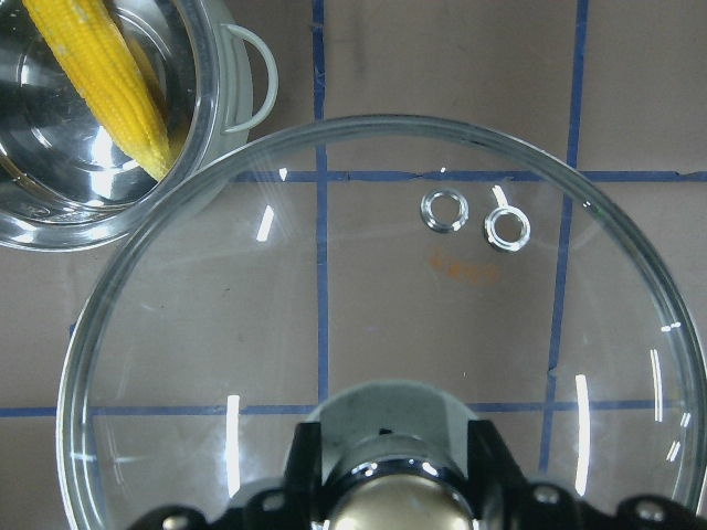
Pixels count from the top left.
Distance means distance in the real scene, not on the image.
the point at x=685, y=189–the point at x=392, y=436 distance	47.3 centimetres
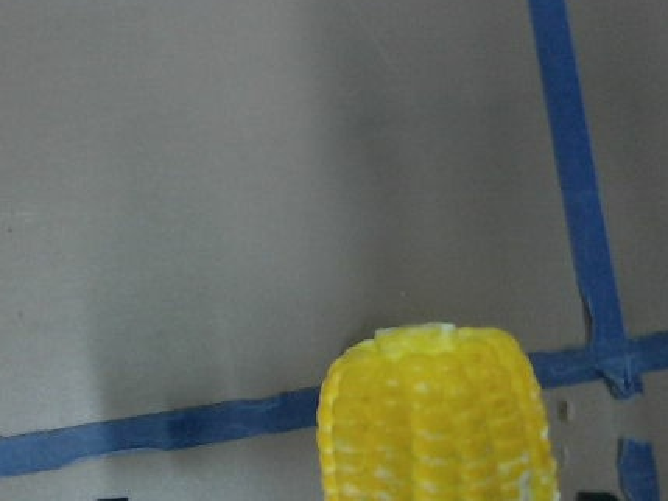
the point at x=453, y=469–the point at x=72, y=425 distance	10.1 centimetres
